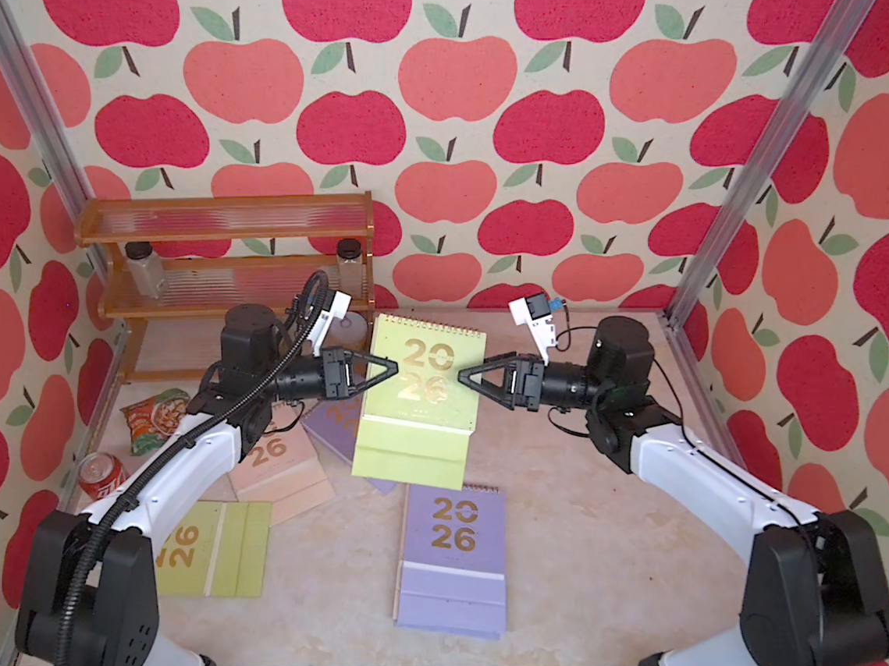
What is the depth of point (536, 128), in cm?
97.2
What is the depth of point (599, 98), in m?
0.94
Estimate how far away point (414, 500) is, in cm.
91.1
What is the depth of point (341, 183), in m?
1.04
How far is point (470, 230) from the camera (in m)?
1.12
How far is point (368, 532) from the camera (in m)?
0.92
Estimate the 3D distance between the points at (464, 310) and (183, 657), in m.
0.88
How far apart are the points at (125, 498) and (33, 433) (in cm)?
53.4
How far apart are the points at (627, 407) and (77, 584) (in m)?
0.60
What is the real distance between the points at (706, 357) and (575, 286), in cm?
29.8
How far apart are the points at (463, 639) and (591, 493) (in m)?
0.33
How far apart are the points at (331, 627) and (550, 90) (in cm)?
90.0
